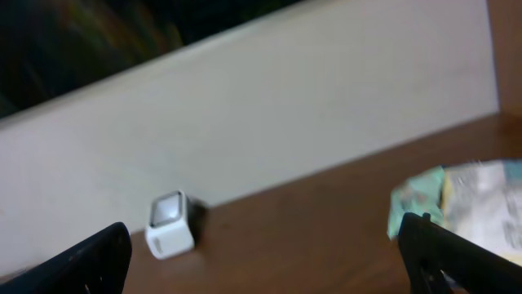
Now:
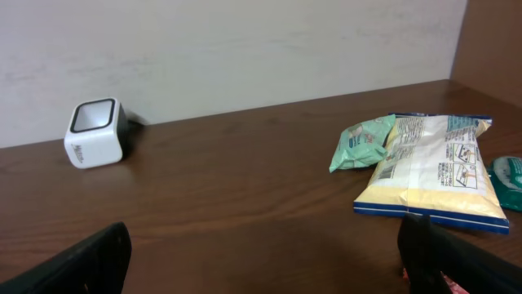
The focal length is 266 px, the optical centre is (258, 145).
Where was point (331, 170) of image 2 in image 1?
[390, 236]
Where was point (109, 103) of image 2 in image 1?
[177, 196]
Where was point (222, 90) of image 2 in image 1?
[270, 166]
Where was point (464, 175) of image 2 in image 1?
out of view
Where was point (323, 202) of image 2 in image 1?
[388, 274]
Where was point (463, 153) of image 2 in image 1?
out of view
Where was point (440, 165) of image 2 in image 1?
[504, 224]
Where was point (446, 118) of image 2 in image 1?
[501, 166]
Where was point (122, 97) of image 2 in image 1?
[186, 187]
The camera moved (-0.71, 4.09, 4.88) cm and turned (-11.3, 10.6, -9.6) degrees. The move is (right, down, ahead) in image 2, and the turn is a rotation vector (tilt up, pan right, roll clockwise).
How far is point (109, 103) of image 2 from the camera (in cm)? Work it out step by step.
Same point in image 1: (177, 196)
Lens distortion: small
Corrected for the turn = (177, 196) rotated by (11.3, -10.6, 9.6) degrees = (117, 126)
Disparity in y = 126 - 103 = 23 px
Pixels from centre = 126 - 145 = -19 px
Depth = (focal length * move down - pixels from centre * move ahead) / disparity = (266 * 4.09 - (-19) * 4.88) / 23 = (1087.94 - (-92.72)) / 23 = 1180.66 / 23 = 51.3 cm
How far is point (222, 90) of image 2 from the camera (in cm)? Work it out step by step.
Same point in image 1: (270, 166)
Lens distortion: small
Corrected for the turn = (270, 166) rotated by (11.3, -10.6, 9.6) degrees = (221, 111)
Disparity in y = 111 - 90 = 21 px
Pixels from centre = 111 - 145 = -34 px
Depth = (focal length * move down - pixels from centre * move ahead) / disparity = (266 * 4.09 - (-34) * 4.88) / 21 = (1087.94 - (-165.92)) / 21 = 1253.86 / 21 = 59.7 cm
